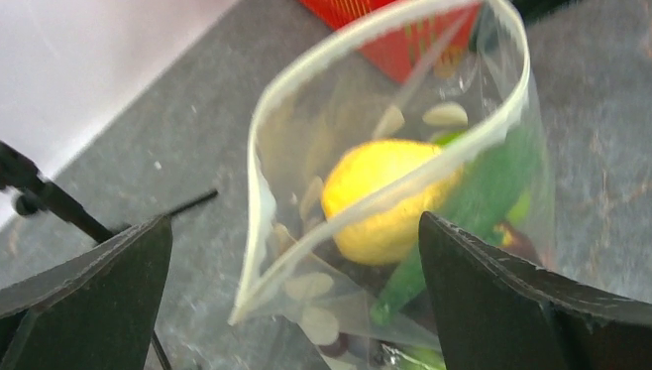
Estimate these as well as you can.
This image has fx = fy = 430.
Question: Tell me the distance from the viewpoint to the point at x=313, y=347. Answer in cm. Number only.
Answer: 35.2

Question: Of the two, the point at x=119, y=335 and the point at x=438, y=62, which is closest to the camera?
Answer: point at x=119, y=335

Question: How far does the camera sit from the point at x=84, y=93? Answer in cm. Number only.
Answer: 59.7

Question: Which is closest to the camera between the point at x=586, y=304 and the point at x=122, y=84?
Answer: point at x=586, y=304

